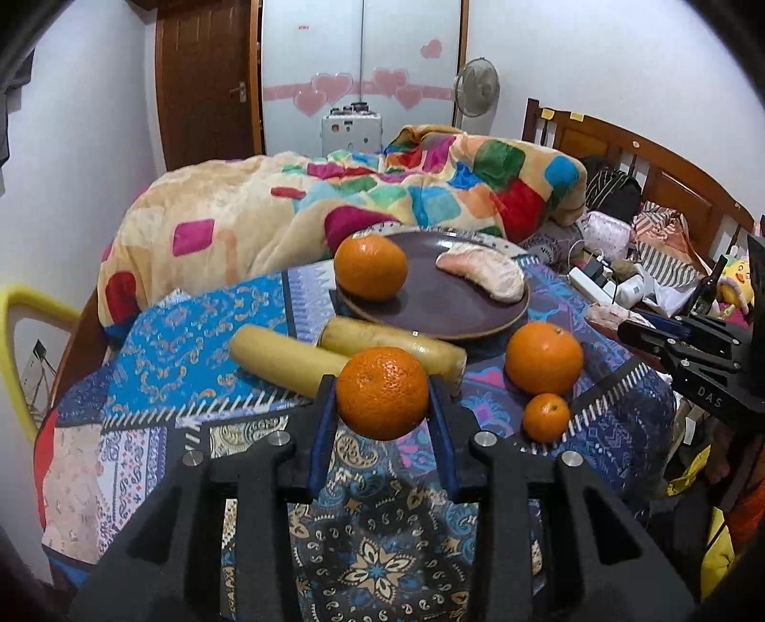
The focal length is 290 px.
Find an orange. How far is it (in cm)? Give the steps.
Position in the image: (383, 383)
Opposite edges: (336, 393), (428, 393)
Apparent size = 428 − 336 = 92 px
Actual size ≈ 3.4 cm
Depth = focal length × actual size / apparent size = 290 × 3.4 / 92 = 10.7 cm
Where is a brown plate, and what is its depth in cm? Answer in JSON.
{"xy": [436, 303], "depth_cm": 27.6}
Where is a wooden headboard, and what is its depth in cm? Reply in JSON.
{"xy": [583, 135], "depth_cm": 101.8}
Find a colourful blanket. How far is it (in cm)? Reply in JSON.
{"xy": [211, 225], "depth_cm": 47.8}
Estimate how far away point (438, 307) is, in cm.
27.1
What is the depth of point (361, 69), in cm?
151.6
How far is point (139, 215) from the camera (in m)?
0.476
